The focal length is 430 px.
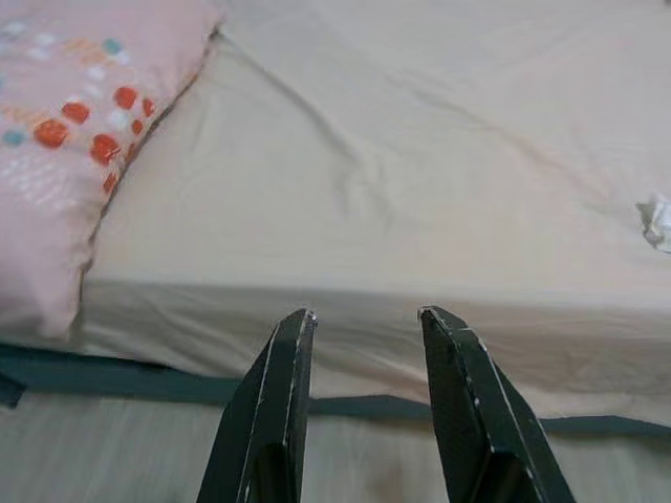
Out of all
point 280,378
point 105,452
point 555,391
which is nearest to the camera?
point 280,378

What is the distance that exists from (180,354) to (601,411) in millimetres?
553

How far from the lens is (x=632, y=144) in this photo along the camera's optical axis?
1.919 feet

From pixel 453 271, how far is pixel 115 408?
0.724 meters

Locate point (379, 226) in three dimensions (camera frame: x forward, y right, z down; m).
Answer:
(0.490, 0.044, -0.029)

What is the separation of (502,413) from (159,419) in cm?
87.7

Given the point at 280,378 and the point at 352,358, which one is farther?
the point at 352,358

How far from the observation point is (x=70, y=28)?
1.763 feet

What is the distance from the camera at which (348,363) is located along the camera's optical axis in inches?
20.28

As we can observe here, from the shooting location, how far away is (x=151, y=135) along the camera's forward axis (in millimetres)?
587

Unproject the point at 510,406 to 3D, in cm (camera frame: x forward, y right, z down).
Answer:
(7.5, 3.0, 2.7)

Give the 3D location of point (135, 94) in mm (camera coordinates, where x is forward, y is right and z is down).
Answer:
(547, -263, -203)

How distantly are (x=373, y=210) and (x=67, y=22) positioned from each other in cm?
45.8

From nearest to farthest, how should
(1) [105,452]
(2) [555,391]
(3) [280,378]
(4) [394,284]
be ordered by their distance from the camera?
(3) [280,378] → (4) [394,284] → (2) [555,391] → (1) [105,452]

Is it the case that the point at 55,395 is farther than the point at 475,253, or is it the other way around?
the point at 55,395

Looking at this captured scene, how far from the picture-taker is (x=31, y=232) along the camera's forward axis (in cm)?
40.7

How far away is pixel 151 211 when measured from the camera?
1.676 feet

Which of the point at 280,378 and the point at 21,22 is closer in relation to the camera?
the point at 280,378

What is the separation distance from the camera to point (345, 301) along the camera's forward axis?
1.467 feet

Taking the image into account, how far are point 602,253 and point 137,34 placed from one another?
25.89 inches

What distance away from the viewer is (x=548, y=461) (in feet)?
0.216

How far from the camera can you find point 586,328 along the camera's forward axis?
0.448 metres

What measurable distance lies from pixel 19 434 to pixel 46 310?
0.575 m
